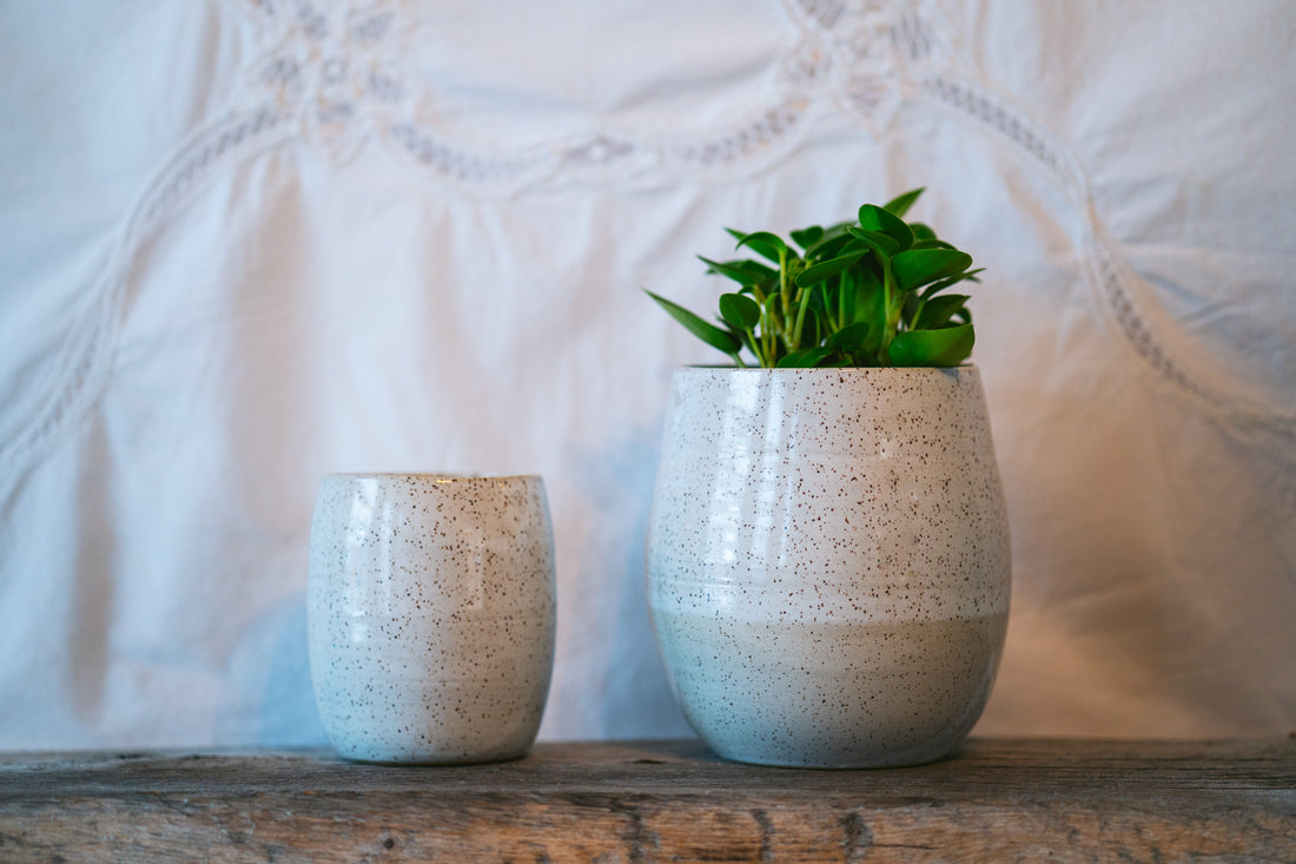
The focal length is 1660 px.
Estimate depth: the small speckled cup near (x=430, y=614). Reply in plain English.
Answer:
From the look of it, the small speckled cup near (x=430, y=614) is 0.58 m from the camera.
Roughly how far is the spot at pixel (x=507, y=586) from the large speckled planter near (x=830, y=561) in the actual scene? Reply in plain English.
Answer:
As the crow flies, the spot at pixel (x=507, y=586) to the large speckled planter near (x=830, y=561) is 0.12 m.
What's the length of the vector from the small speckled cup near (x=430, y=614) to the green plant near (x=844, y=295)? Reply in plain English.
Answer:
The vector from the small speckled cup near (x=430, y=614) to the green plant near (x=844, y=295) has a length of 0.19 m.
Need depth of the plant leaf near (x=700, y=325) from the camera. Reply in plain English.
Answer:
From where the picture was taken, the plant leaf near (x=700, y=325) is about 0.60 m away.
Depth to the green plant near (x=844, y=295), please. Reply in plain English.
Answer:
The green plant near (x=844, y=295) is at a depth of 0.60 m.
Along the viewing direction, how far away is the ceramic pot rim near (x=826, y=369)? Reply in plain English.
Answer:
The z-distance from the camera to the ceramic pot rim near (x=826, y=369) is 0.57 m.
Say the depth of the large speckled planter near (x=830, y=561). Reply in plain English.
Answer:
The camera sees the large speckled planter near (x=830, y=561) at a depth of 0.56 m.
